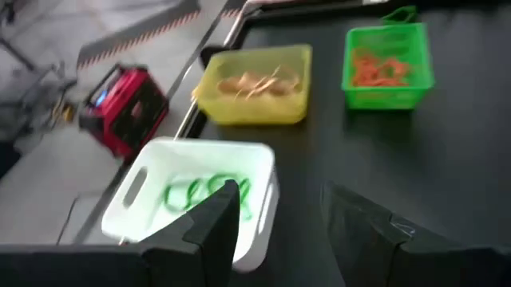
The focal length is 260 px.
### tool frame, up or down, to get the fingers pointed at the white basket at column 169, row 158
Down.

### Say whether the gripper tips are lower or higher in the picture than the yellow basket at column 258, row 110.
Lower.

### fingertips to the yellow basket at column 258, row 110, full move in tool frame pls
Left 11 mm, down 33 mm, forward 317 mm.

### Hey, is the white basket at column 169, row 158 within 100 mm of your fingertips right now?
No.

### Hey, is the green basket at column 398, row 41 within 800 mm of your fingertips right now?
Yes.

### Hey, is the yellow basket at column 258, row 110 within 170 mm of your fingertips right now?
No.

